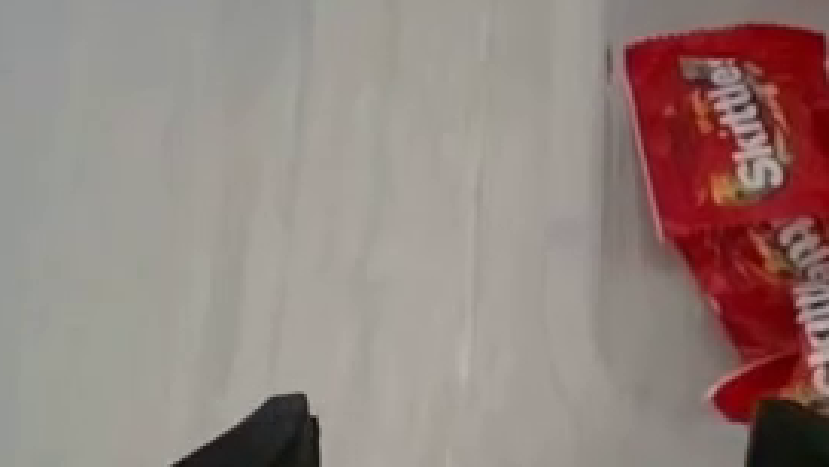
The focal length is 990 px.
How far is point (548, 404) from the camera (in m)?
0.34
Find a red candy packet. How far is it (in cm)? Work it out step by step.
Location: (745, 159)
Opposite edges: (638, 141), (828, 116)
Apparent size = √((828 - 638)² + (141 - 116)²) = 192 px
Physical size ≈ 6.4 cm
Depth = focal length · physical size / apparent size = 990 · 6.4 / 192 = 33.0 cm
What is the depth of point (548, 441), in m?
0.34
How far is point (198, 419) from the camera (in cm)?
35.8
